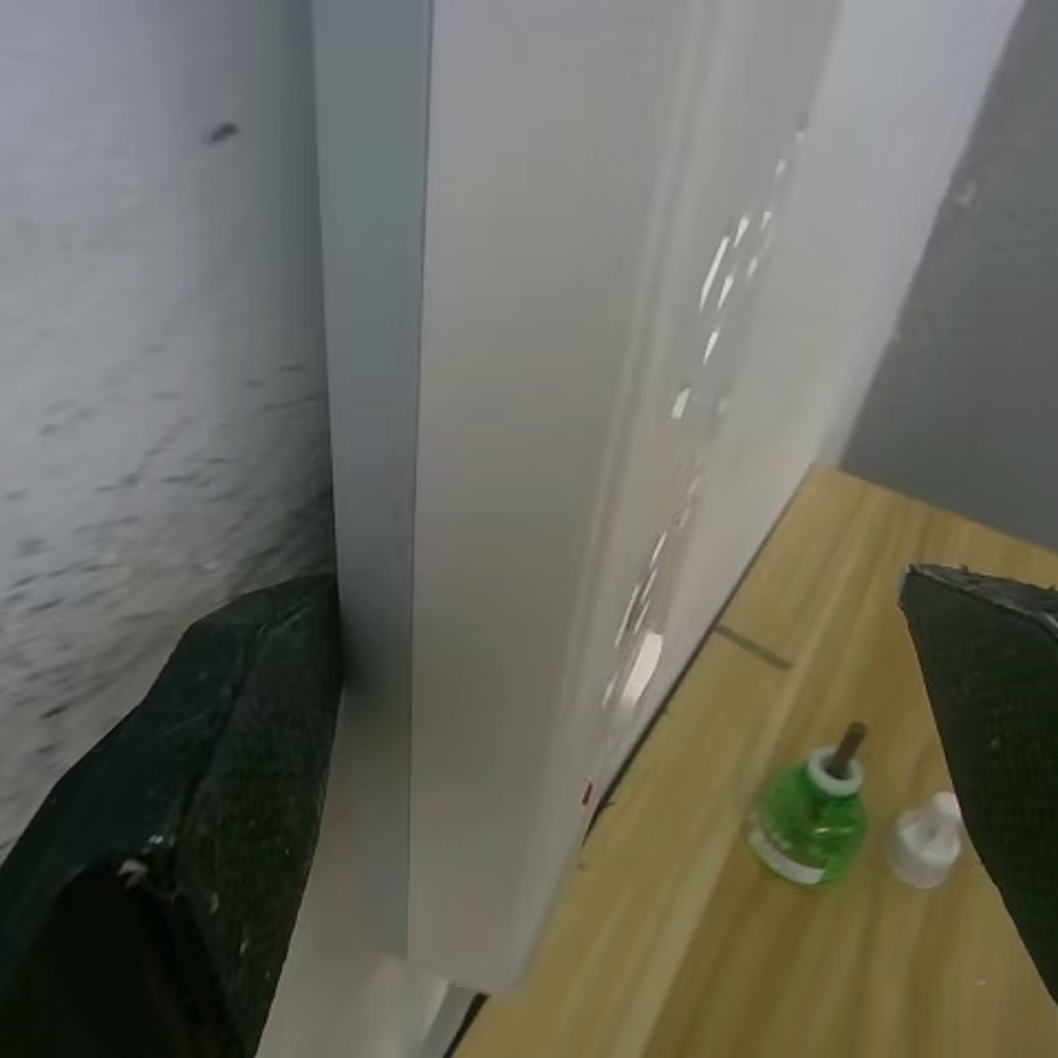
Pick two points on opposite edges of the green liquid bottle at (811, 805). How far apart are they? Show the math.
Real size: about 4.2 cm
Opposite edges: (751, 807), (862, 804)
Size in the image = sqrt((862 - 751)^2 + (807 - 804)^2) = 111 px
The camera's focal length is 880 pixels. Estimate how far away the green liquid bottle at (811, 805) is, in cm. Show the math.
Distance from the camera = focal length * real size / size in the image = 880 * 4.2 / 111 = 33.3 cm
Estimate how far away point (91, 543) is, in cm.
7.2
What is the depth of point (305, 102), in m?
0.07
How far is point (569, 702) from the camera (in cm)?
9.1
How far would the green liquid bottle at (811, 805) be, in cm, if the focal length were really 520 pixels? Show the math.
Distance from the camera = focal length * real size / size in the image = 520 * 4.2 / 111 = 19.7 cm
